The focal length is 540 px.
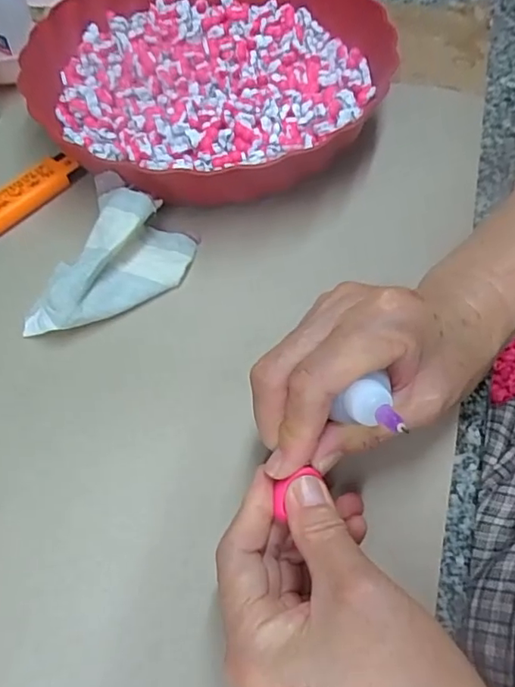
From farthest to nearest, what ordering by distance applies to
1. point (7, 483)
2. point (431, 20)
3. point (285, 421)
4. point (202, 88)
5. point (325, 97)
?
point (431, 20) → point (202, 88) → point (325, 97) → point (7, 483) → point (285, 421)

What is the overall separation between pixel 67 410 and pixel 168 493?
75 mm

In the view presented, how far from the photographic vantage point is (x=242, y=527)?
0.20 m

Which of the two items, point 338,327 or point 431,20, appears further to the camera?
point 431,20

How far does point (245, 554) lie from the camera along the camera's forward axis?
0.20 meters

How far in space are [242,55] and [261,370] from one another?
1.036 feet

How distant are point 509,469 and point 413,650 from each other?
22.8cm

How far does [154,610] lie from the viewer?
0.23 metres

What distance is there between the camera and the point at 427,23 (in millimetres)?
511

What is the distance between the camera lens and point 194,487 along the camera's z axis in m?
0.26

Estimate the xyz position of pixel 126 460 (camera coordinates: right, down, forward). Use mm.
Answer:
(-67, 61, 266)

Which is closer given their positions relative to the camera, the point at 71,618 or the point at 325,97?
the point at 71,618

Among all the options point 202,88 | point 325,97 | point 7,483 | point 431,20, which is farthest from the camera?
point 431,20

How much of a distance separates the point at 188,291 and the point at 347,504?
0.17 m

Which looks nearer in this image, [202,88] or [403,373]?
[403,373]

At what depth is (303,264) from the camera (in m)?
0.35

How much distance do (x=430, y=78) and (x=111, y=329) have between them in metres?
0.33

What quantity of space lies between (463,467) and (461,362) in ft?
0.24

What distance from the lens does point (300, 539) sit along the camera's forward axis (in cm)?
19.7

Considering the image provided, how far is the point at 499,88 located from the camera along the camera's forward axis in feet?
1.52

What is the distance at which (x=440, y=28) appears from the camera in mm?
503

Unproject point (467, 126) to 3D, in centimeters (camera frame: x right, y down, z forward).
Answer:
(15.5, -15.6, 42.9)

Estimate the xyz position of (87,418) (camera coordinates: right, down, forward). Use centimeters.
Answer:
(-9.1, 4.2, 28.2)
